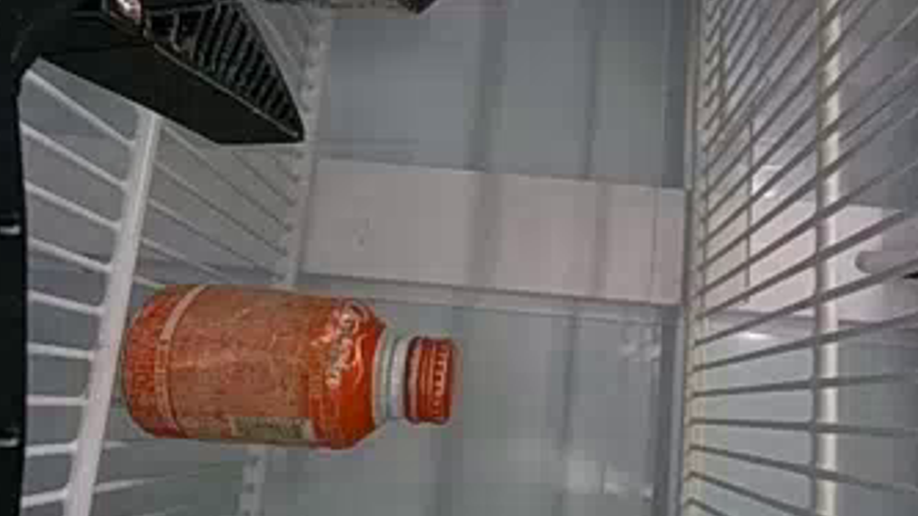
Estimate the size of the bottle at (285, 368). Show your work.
Actual span ≈ 12.9 cm
Edges: (122, 356), (455, 381)
Span in pixels = √((455 - 122)² + (381 - 356)²) = 334 px
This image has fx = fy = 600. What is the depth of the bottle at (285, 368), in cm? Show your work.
Depth = focal length · actual span / span in pixels = 600 · 12.9 / 334 = 23.2 cm
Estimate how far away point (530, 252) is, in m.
0.412
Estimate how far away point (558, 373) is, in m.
0.412
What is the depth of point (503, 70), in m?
0.440
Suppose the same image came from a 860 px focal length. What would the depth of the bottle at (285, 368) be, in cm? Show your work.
Depth = focal length · actual span / span in pixels = 860 · 12.9 / 334 = 33.2 cm
